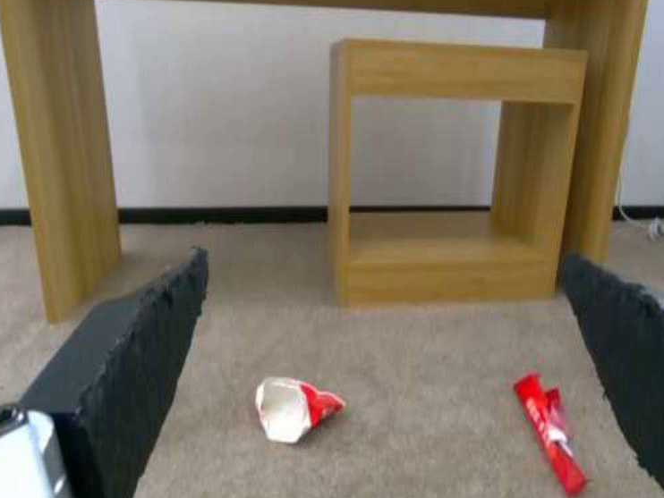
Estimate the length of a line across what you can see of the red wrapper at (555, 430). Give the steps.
True size: about 20.5 cm
Opposite edges: (529, 374), (583, 489)
Size in pixels = sqrt((583 - 529)^2 + (489 - 374)^2) = 127 px
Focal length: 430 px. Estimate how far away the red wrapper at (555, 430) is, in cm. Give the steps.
Depth = focal length * true size / size in pixels = 430 * 20.5 / 127 = 69.4 cm
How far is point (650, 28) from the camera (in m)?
1.66
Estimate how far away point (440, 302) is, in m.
1.13
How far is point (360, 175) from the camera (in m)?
1.64
